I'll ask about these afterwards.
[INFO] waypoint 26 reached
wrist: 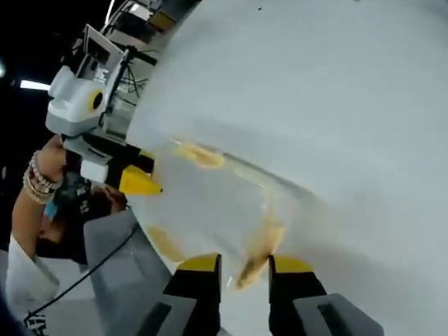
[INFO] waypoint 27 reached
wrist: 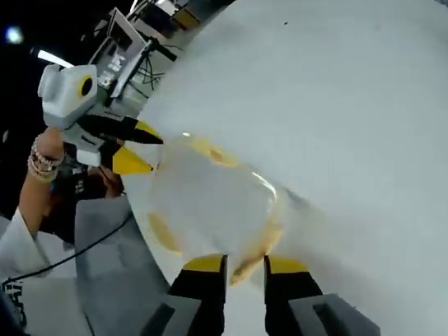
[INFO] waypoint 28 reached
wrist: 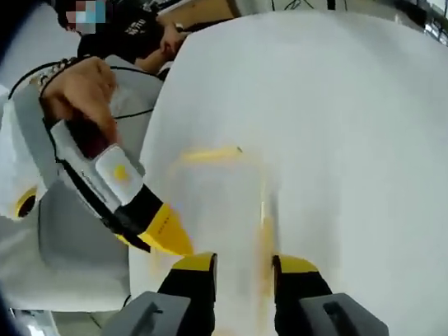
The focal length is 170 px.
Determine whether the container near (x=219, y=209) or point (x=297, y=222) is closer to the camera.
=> The closer one is point (x=297, y=222).
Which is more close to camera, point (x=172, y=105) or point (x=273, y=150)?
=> Point (x=273, y=150), I think.
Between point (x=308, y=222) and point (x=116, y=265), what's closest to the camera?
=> Point (x=308, y=222) is closer.
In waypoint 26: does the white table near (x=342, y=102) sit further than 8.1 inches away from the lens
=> no
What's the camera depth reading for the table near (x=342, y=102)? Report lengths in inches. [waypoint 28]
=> 7.8 inches, roughly.
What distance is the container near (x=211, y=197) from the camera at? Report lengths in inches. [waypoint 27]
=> 9.8 inches.
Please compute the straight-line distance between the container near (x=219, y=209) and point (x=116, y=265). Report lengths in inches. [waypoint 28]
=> ~8.8 inches
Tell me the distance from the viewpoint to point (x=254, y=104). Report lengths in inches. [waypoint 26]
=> The camera is 8.8 inches from point (x=254, y=104).
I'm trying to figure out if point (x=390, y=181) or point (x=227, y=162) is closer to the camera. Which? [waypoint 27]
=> Pretty sure it's point (x=390, y=181).
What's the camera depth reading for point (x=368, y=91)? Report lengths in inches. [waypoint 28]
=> Close to 7.3 inches.
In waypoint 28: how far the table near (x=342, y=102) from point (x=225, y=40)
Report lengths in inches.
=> I'd say 13.0 inches.
